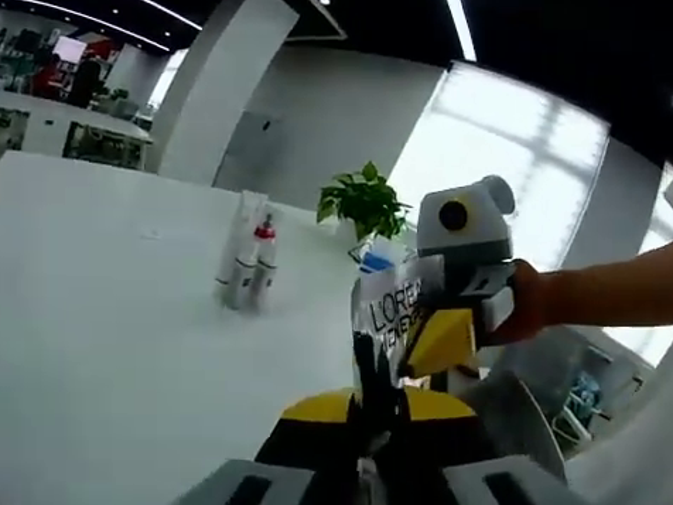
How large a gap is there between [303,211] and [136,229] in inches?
49.23

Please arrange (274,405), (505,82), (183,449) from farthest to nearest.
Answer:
(505,82) → (274,405) → (183,449)

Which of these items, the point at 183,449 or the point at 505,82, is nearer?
the point at 183,449

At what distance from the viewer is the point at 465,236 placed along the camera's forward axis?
216mm

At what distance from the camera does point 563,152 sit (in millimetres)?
1977

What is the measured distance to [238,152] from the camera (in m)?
3.588

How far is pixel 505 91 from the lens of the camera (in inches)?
87.89

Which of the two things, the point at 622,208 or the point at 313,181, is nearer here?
the point at 622,208

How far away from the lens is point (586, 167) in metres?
1.868

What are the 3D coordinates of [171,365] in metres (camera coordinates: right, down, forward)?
(-0.193, 0.127, 0.288)

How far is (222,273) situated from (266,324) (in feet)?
0.356

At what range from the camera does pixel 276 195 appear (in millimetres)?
3286

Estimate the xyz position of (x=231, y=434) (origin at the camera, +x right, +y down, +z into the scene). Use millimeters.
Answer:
(-109, 177, 242)

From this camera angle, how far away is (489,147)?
2319 millimetres

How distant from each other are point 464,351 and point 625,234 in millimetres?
2850

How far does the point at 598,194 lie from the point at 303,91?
336.0cm

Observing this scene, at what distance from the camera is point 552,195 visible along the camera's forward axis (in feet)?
6.688
